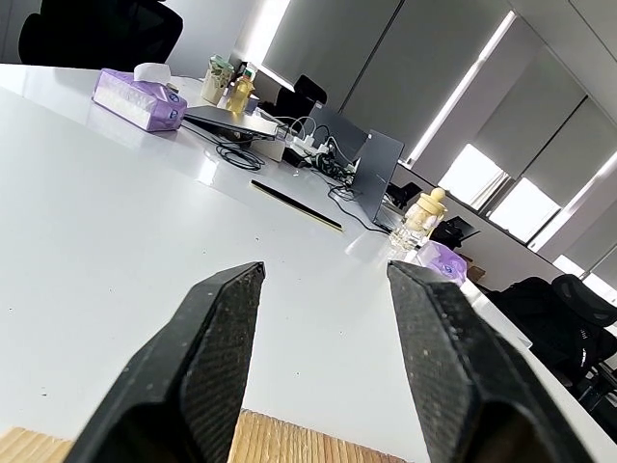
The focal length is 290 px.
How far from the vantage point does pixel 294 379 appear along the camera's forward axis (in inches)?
9.11

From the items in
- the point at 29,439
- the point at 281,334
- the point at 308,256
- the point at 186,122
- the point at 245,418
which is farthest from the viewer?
the point at 186,122

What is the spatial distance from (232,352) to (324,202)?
0.73 m

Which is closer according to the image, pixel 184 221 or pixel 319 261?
pixel 184 221

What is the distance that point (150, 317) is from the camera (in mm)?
207

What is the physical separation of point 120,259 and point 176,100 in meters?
0.44

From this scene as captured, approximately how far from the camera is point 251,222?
16.89 inches

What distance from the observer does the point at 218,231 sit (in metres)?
0.35

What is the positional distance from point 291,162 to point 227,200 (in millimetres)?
556

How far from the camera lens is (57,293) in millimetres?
184

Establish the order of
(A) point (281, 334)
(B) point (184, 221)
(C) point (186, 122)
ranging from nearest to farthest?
(A) point (281, 334)
(B) point (184, 221)
(C) point (186, 122)

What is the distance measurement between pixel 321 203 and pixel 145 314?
1.949 feet

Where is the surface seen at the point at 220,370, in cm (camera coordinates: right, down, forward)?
(-2.2, 2.7, 6.6)

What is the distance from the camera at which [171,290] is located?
237 millimetres

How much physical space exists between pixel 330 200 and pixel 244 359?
772mm

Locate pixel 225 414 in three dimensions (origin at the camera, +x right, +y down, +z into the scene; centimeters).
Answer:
(-2.2, 3.8, 6.9)

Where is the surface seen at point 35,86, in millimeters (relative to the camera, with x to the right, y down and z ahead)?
(-405, -235, 410)

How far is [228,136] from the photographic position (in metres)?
0.75

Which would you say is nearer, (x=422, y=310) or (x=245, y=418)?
(x=422, y=310)

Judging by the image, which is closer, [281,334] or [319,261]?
[281,334]

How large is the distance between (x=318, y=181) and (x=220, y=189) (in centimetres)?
54.6

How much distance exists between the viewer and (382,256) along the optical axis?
660 mm

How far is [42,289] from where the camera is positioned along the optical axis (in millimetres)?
181
